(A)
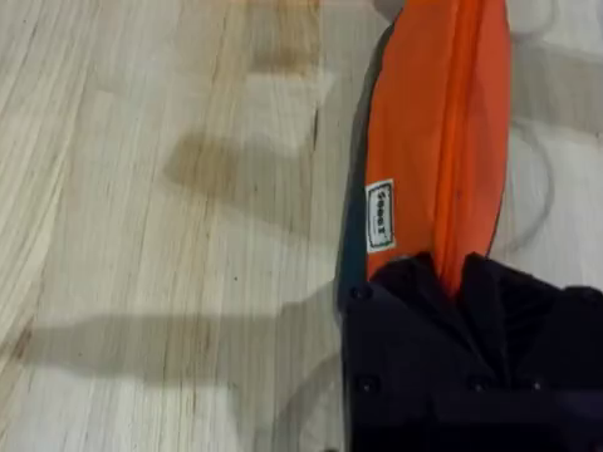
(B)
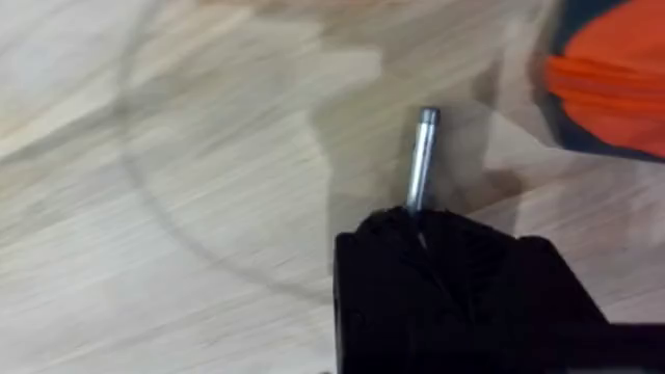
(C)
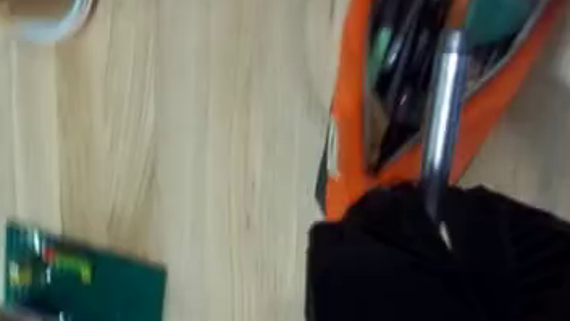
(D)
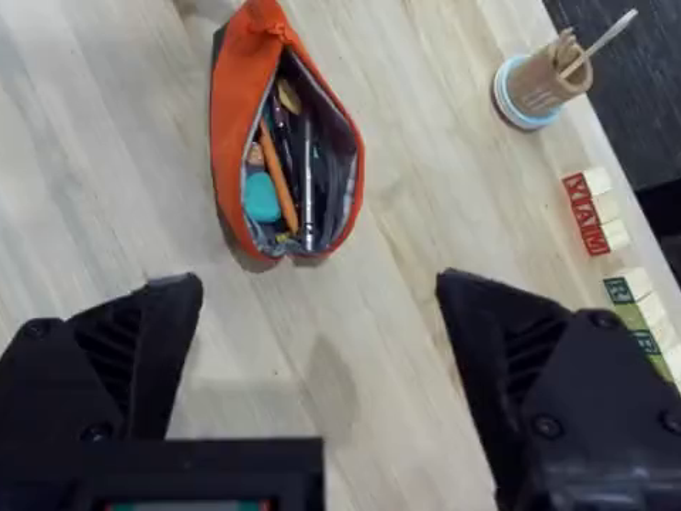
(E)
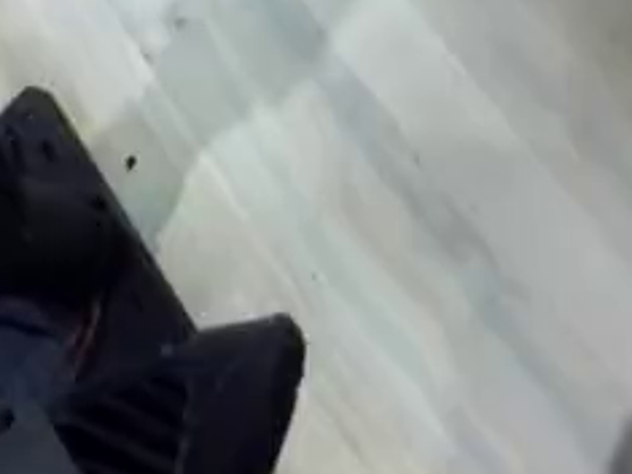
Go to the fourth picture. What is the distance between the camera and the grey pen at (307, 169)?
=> That's 0.435 m.
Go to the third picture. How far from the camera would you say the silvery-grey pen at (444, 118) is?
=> It's roughly 0.198 m from the lens.
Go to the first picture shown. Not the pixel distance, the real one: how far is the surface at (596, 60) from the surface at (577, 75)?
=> About 0.026 m.
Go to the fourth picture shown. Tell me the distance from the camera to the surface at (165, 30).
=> 0.455 m from the camera.
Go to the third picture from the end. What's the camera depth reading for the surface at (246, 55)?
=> About 0.433 m from the camera.
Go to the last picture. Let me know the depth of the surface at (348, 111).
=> I'd say 0.517 m.
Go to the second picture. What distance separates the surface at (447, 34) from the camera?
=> Estimated at 0.184 m.
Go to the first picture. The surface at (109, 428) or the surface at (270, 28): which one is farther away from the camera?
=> It would be the surface at (270, 28).
